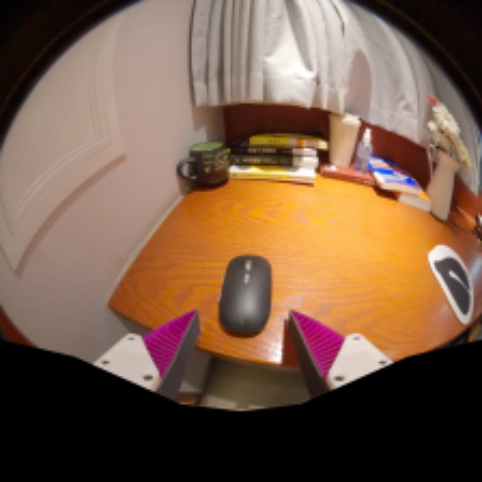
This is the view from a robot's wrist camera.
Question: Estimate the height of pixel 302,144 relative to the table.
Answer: 8 cm.

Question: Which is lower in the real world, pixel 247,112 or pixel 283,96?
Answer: Pixel 247,112.

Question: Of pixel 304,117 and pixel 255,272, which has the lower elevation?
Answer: Pixel 255,272.

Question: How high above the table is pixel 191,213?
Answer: 0 cm.

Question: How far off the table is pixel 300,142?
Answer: 9 cm.

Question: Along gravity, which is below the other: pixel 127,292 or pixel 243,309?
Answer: Pixel 127,292.

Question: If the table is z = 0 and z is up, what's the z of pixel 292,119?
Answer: 13 cm.

